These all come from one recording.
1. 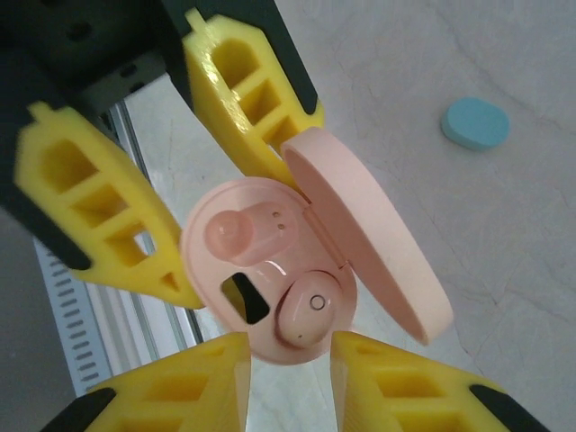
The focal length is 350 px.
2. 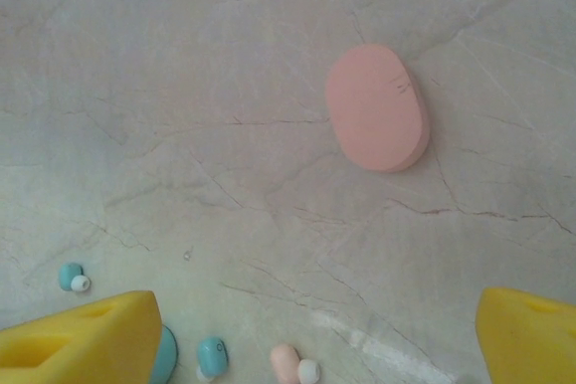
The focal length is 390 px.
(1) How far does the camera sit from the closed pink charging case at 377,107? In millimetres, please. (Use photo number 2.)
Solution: 172mm.
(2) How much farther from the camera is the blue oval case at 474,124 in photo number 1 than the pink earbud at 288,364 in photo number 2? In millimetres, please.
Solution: 131mm.
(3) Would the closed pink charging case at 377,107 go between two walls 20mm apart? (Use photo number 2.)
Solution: Nope.
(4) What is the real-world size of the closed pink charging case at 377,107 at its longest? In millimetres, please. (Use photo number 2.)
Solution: 60mm.
